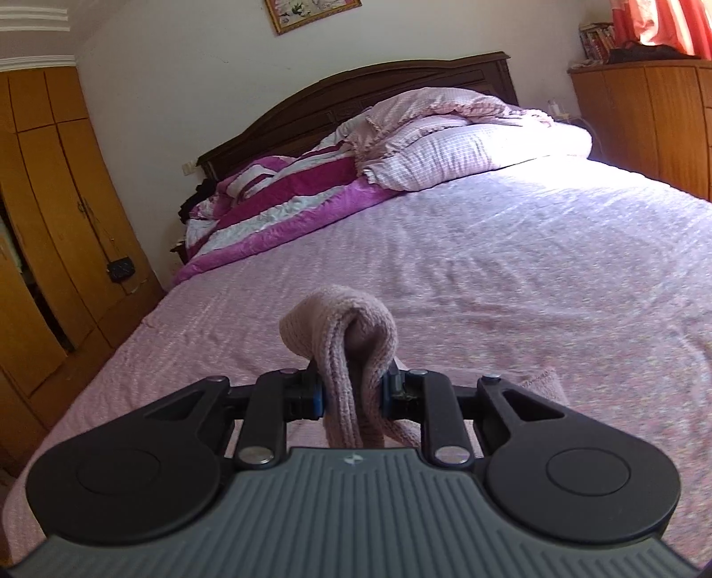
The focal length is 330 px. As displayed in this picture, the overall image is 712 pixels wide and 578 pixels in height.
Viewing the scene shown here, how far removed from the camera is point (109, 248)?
2008 millimetres

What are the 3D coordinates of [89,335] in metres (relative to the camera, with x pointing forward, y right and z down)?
(1.664, -1.776, 0.378)

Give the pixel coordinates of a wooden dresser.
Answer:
(645, 119)

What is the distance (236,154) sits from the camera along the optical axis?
77.54 inches

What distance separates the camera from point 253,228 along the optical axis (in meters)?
1.517

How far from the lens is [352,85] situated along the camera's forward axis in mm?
1741

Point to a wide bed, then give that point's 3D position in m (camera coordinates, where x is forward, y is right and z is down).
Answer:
[511,248], at (0.564, 0.286, -0.055)

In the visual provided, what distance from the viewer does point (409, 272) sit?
61.6 cm

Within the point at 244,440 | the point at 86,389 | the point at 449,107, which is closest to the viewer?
the point at 244,440

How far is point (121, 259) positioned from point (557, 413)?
2.710 m

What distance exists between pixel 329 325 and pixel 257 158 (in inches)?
83.23

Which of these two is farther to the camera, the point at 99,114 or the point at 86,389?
the point at 99,114

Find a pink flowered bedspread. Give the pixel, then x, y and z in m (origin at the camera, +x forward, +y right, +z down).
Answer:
[600,337], at (0.296, 0.274, 0.066)

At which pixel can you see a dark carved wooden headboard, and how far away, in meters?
[356,102], 1.789 meters

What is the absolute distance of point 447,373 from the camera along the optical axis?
348 millimetres

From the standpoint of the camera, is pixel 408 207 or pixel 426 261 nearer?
pixel 426 261

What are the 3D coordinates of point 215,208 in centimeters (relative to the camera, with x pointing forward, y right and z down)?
(187.8, -86.2, -42.9)

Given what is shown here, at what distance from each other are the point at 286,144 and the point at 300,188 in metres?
0.539

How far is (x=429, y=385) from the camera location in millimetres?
89

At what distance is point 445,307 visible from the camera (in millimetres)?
464

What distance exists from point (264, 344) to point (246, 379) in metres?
0.090

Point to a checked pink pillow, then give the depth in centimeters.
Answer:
(467, 147), 107.7 centimeters
